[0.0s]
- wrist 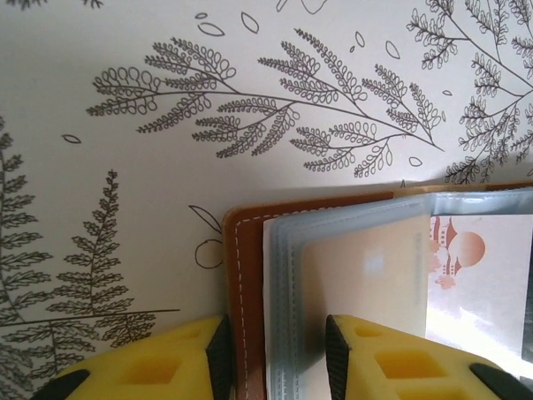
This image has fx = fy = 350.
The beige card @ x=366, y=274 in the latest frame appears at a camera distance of 10 centimetres.
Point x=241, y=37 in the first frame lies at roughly 8 centimetres from the camera.
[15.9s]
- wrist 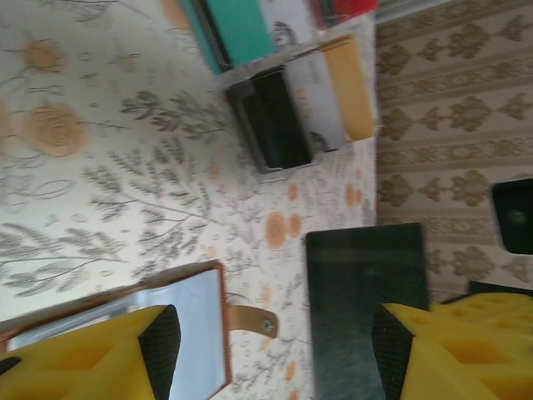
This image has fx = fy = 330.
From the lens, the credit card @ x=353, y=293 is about 12 centimetres away.
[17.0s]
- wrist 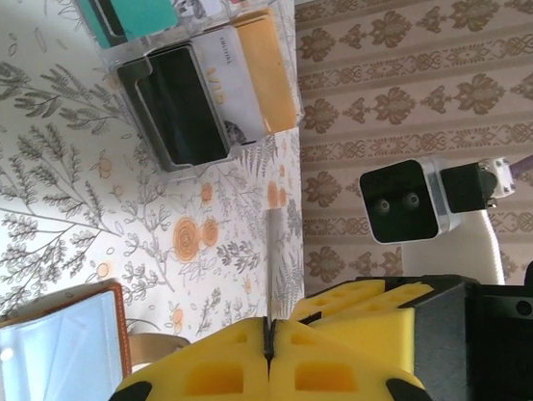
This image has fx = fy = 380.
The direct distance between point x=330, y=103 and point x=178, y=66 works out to 50 centimetres.
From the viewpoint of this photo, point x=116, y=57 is 25 centimetres away.
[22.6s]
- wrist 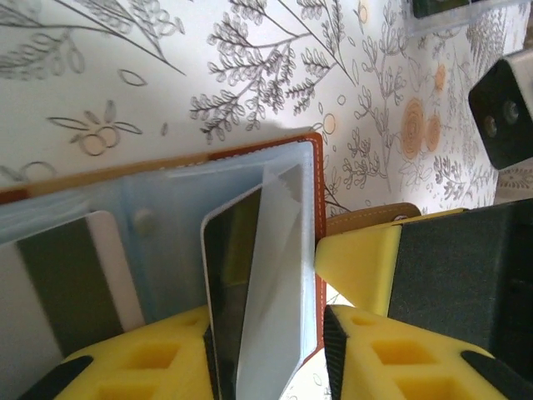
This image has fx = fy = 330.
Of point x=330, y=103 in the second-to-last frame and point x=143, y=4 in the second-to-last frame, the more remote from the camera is point x=330, y=103 in the second-to-last frame.
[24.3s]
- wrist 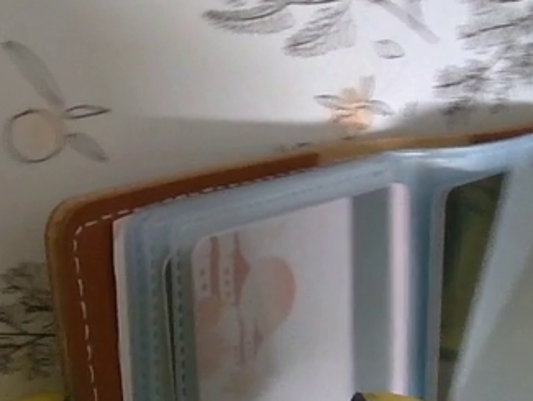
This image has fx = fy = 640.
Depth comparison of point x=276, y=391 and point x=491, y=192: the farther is point x=491, y=192.
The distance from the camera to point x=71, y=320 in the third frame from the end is 20 centimetres.
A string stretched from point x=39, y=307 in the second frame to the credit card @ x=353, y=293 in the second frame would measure 16 centimetres.
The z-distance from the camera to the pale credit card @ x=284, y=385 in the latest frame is 12 centimetres.
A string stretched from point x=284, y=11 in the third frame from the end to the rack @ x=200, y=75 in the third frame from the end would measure 43 centimetres.
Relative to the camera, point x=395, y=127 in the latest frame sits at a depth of 14 centimetres.
